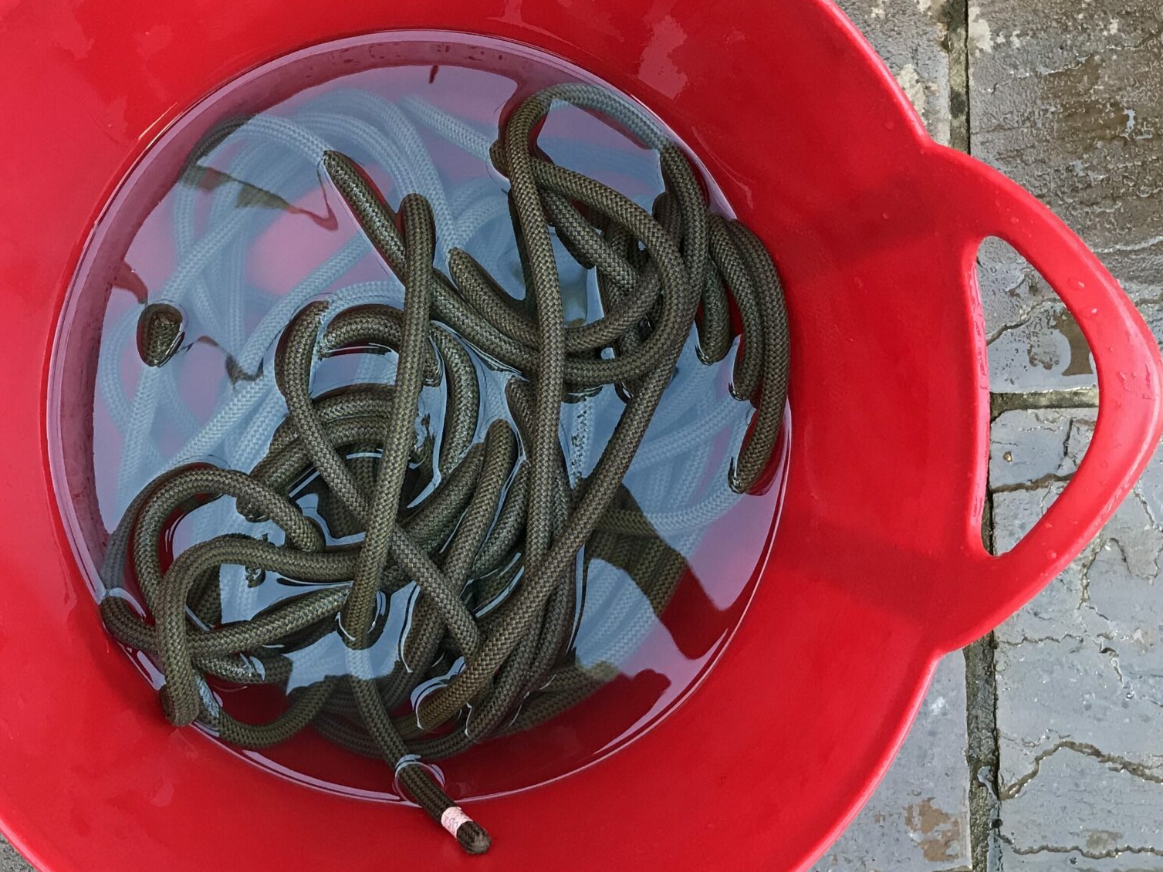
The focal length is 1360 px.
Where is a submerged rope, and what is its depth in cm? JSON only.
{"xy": [468, 493], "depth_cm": 59.4}
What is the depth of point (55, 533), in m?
0.618
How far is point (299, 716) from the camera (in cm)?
59.6
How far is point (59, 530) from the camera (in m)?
0.621
